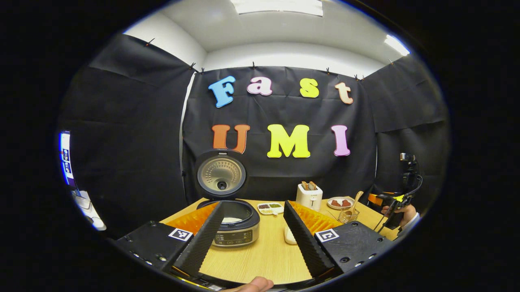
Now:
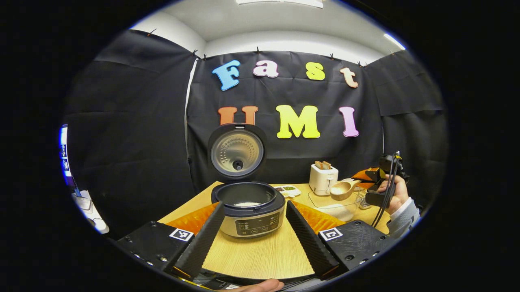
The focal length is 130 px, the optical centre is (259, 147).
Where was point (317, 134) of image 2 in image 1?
[307, 154]
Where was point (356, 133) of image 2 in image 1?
[347, 152]
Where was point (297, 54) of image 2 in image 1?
[293, 69]
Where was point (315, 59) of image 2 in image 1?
[310, 74]
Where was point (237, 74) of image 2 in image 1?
[232, 90]
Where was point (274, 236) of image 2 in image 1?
[250, 247]
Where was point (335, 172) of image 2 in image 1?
[319, 193]
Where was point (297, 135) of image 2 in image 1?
[287, 155]
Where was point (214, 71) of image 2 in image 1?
[210, 87]
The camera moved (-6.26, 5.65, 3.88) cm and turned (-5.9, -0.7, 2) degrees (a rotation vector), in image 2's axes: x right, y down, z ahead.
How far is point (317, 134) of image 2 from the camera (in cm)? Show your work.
In image 1: (307, 154)
Lens distortion: small
Without the rotation = (307, 154) rotated by (5.9, 0.7, -2) degrees = (309, 139)
Parallax in x = 309 − 317 = -8 px, too small to triangulate
Estimated depth ≈ 96.2 cm
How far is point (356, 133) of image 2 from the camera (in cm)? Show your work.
In image 1: (347, 152)
Lens distortion: too large to triangulate
Estimated depth ≈ 91.1 cm
